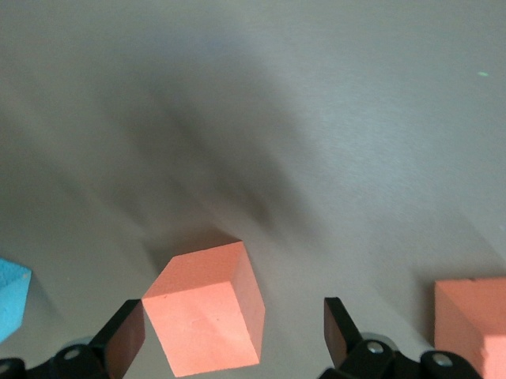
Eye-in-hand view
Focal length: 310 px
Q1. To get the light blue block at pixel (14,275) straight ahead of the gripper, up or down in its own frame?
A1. Down.

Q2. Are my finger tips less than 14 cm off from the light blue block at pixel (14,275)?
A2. No.

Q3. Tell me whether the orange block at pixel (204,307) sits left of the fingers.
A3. Yes.

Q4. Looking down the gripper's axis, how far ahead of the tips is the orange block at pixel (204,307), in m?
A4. 0.017 m.

